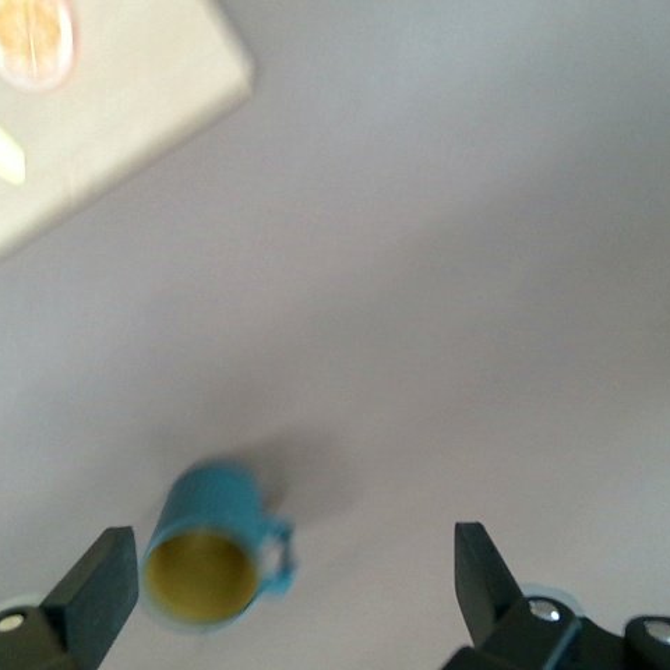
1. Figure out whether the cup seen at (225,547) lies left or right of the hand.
left
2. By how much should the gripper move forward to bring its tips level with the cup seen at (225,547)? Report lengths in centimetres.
24.7 centimetres
